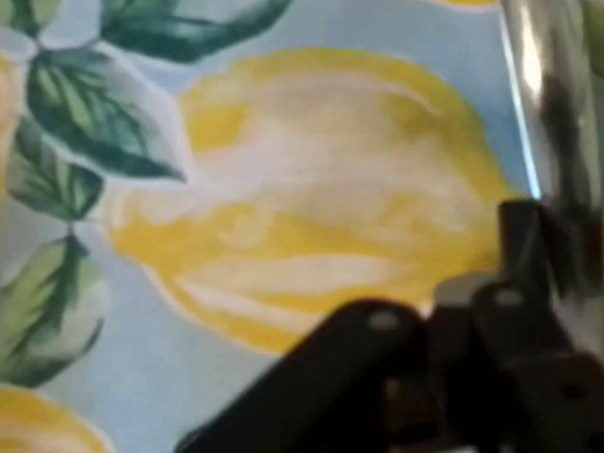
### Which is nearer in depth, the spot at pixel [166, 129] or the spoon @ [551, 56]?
the spoon @ [551, 56]

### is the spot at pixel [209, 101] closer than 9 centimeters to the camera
no

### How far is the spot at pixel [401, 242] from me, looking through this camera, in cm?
about 17.7 centimeters

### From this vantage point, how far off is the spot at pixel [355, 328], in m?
about 0.119 meters

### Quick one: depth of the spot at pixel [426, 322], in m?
about 0.121 meters

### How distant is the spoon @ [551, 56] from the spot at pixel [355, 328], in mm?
about 70 millimeters

